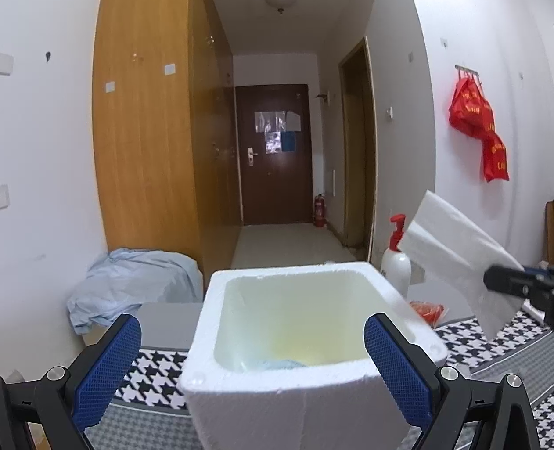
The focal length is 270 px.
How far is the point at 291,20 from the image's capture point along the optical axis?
233.4 cm

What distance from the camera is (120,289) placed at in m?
1.029

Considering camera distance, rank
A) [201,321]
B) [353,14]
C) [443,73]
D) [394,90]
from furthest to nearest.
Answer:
[353,14], [394,90], [443,73], [201,321]

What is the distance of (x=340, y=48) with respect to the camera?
239.3 cm

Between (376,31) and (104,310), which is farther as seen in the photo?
(376,31)

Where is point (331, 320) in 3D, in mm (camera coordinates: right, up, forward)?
(65, -111, 299)

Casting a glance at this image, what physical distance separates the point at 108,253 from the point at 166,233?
0.407 m

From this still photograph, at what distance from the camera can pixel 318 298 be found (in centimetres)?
29.2

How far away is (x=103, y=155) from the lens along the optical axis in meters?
1.227

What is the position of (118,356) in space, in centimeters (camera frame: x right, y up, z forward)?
(-5.8, -4.9, 7.9)

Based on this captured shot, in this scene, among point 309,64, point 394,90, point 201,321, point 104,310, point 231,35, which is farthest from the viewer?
point 309,64

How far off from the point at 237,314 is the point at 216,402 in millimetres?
148

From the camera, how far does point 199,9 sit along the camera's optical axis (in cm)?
128.5

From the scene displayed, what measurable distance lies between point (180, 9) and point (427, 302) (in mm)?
1645

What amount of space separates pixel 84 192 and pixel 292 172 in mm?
3005

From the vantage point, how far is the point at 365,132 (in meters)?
2.599

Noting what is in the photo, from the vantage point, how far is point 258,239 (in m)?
3.350

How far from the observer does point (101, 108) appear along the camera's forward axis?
1.155 m

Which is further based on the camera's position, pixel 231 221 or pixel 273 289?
pixel 231 221

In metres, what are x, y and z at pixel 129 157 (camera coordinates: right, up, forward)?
(-0.769, 0.368, 1.245)

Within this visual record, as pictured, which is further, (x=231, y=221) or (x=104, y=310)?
(x=231, y=221)

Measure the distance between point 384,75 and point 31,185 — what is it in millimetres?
2180

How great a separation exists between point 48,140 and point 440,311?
1.465 m
